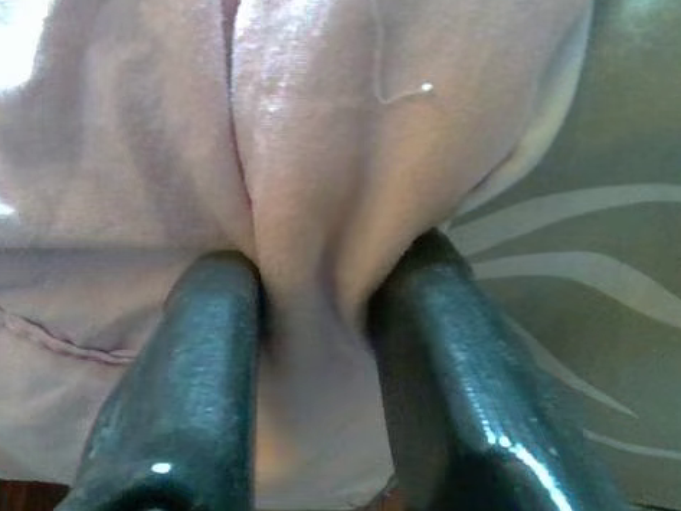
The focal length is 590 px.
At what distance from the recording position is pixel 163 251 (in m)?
0.093

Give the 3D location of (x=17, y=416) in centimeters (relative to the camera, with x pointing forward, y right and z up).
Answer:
(13.7, -7.9, -4.0)

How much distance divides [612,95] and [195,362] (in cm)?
7.4

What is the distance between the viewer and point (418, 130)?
7.4 centimetres

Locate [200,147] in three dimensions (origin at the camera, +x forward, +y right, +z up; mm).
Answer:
(84, -21, 16)

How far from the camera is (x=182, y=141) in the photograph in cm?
8.5

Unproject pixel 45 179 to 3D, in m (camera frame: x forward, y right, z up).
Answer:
(0.097, -0.051, 0.013)

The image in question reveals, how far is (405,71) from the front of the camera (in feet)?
0.238

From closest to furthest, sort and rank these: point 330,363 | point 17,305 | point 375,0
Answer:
point 375,0 → point 330,363 → point 17,305

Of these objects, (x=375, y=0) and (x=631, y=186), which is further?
(x=631, y=186)

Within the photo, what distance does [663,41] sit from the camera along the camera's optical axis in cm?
8.6

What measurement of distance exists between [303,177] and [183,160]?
0.070ft

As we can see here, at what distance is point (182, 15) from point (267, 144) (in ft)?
0.072

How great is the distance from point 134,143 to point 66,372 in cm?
5.9

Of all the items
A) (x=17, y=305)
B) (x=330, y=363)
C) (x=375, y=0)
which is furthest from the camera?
(x=17, y=305)

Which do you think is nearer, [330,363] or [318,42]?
[318,42]

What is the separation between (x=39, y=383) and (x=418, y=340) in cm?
10.0

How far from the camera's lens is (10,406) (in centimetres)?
13.4

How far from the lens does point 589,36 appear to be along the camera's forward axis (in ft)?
0.273

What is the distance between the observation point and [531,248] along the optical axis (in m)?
0.117

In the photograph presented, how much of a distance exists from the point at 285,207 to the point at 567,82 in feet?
0.141

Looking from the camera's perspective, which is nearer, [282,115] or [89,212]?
[282,115]

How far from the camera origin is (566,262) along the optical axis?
0.396 ft
